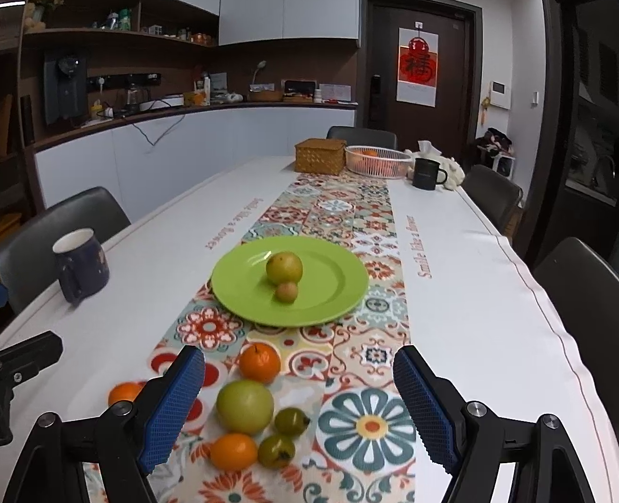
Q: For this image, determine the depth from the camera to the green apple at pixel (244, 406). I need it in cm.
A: About 20.0 cm.
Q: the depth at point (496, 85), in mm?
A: 1682 mm.
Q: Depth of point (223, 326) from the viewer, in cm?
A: It's roughly 33.6 cm from the lens.
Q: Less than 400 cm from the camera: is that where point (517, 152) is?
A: yep
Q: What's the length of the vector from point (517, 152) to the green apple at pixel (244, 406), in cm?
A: About 233.5 cm apart.
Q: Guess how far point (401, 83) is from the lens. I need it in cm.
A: About 203.9 cm from the camera.
